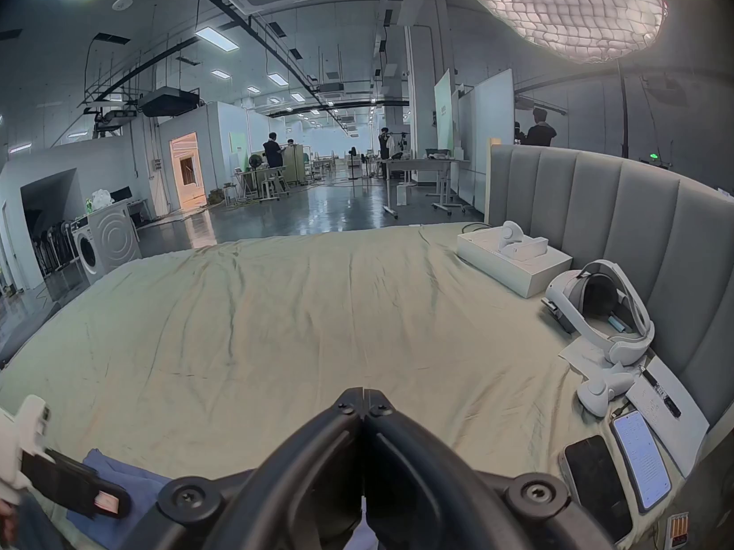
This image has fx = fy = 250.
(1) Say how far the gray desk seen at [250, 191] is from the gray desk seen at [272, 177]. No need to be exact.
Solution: 81 cm
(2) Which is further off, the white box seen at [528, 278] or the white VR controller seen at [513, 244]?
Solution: The white VR controller
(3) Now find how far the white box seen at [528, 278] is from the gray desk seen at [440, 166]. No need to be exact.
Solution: 320 cm
